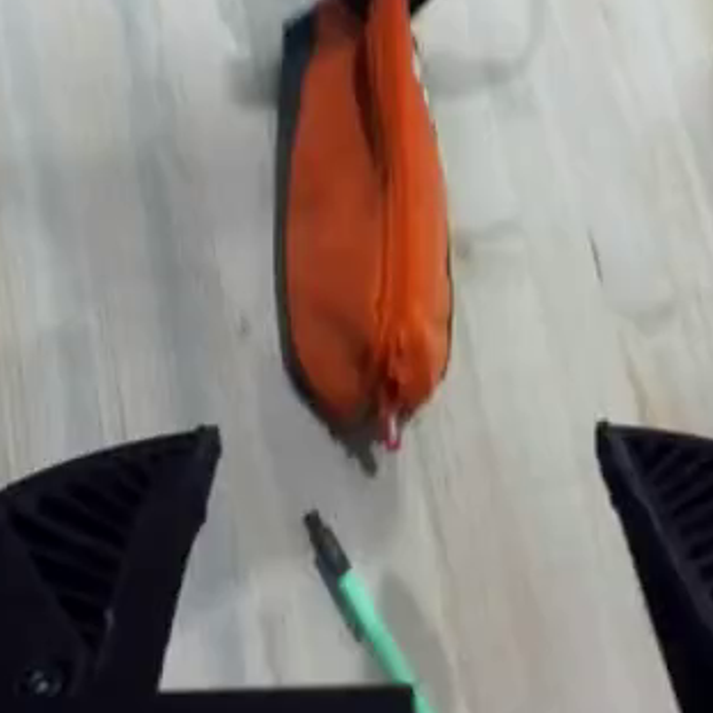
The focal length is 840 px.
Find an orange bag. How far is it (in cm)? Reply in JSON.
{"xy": [358, 173], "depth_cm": 38.1}
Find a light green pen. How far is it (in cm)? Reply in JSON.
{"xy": [349, 592], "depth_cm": 39.3}
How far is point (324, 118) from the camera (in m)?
0.401
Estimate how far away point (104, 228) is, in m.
0.408
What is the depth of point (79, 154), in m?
0.413
